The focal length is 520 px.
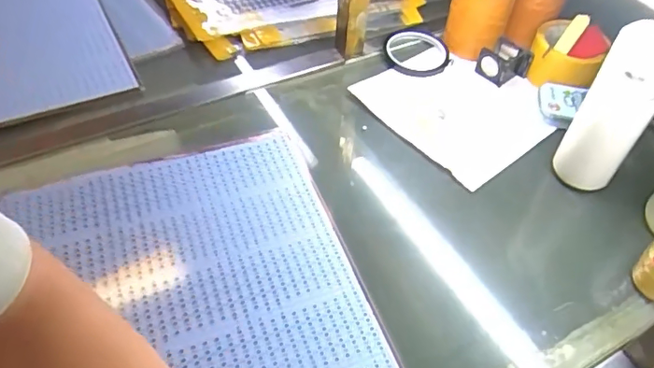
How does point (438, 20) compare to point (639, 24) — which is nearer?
point (639, 24)

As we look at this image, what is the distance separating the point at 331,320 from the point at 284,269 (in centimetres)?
7.0

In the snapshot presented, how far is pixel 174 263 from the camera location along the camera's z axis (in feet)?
1.647

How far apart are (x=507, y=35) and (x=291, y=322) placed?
516 millimetres

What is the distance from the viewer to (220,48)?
0.723 meters

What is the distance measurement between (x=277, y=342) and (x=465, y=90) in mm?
444

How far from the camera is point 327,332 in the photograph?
462 millimetres

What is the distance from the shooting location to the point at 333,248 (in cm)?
52.2

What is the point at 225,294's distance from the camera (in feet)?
1.588

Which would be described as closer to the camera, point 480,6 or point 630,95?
point 630,95

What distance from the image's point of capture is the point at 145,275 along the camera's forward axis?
49.6 centimetres

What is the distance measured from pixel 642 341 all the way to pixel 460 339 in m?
0.294

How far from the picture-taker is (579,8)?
69.5 centimetres

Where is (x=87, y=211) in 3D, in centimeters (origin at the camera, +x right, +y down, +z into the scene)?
(-24.1, 2.8, 53.4)

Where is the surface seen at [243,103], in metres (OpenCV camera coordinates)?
(-0.105, -0.102, 0.668)

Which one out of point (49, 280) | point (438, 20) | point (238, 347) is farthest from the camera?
point (438, 20)

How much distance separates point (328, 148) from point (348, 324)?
0.335 m

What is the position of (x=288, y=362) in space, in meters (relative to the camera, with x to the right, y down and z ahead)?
(-0.033, 0.153, 0.443)

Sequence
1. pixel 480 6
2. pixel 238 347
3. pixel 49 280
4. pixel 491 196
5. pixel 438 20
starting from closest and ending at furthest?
pixel 49 280 → pixel 238 347 → pixel 491 196 → pixel 480 6 → pixel 438 20

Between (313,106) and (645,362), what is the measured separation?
1.529 ft

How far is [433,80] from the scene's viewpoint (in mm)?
713

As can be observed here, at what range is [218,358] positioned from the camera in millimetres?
443

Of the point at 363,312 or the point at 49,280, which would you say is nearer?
the point at 49,280
